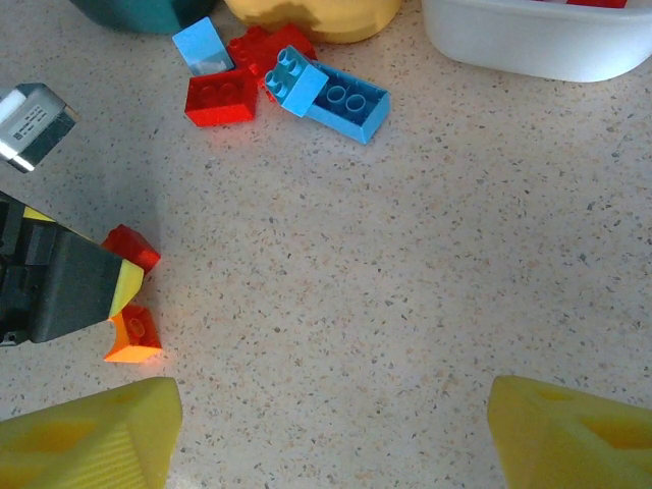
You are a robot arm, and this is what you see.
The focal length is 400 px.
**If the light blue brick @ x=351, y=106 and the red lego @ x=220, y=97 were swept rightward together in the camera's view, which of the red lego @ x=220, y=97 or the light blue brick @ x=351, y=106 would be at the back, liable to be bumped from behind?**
the red lego

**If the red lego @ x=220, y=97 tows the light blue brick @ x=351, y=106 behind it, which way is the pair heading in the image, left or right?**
left

